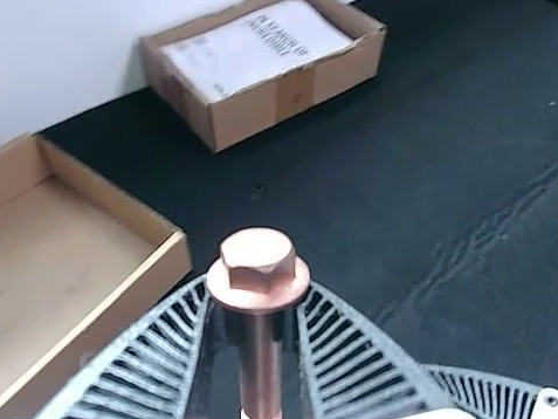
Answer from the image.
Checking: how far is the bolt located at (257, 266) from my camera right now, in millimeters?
About 118mm from the camera.
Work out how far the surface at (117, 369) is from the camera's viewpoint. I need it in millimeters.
The surface at (117, 369) sits about 97mm away.
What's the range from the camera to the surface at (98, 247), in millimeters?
It's 455mm away.
